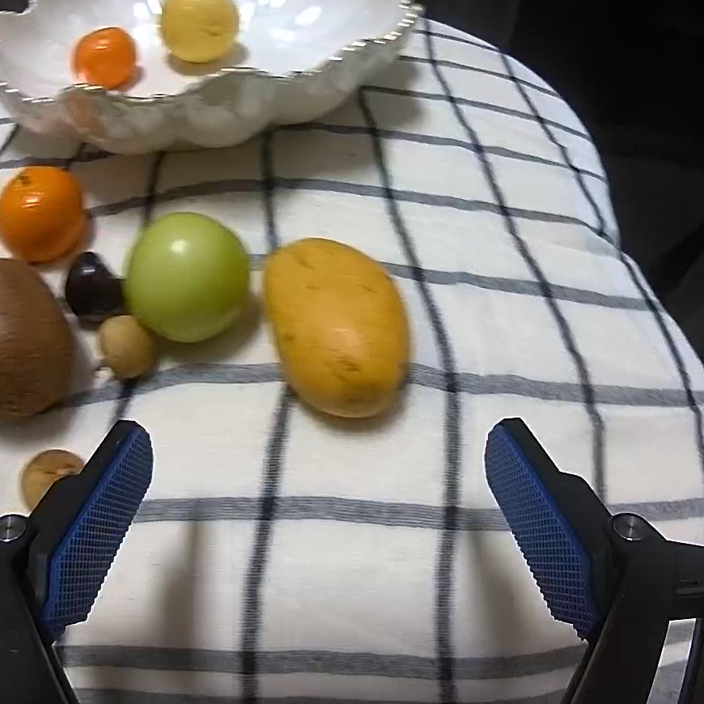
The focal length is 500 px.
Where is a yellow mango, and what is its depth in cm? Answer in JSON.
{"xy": [334, 306], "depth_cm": 16.4}
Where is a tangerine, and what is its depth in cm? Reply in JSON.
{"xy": [37, 208], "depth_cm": 19.4}
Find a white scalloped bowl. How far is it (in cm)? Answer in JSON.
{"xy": [325, 18], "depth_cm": 33.4}
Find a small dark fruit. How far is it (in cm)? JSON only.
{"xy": [91, 291], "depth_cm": 18.4}
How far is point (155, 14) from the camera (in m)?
0.349
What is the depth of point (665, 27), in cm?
40.8
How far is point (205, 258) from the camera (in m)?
0.168
